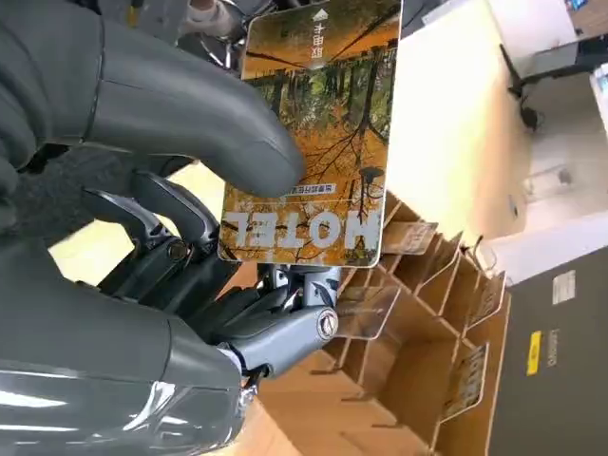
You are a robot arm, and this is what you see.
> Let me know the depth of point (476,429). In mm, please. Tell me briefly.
Roughly 273 mm from the viewpoint.
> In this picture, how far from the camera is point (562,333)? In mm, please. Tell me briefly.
483 mm or so.
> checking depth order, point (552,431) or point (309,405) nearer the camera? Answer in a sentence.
Point (309,405) is nearer.
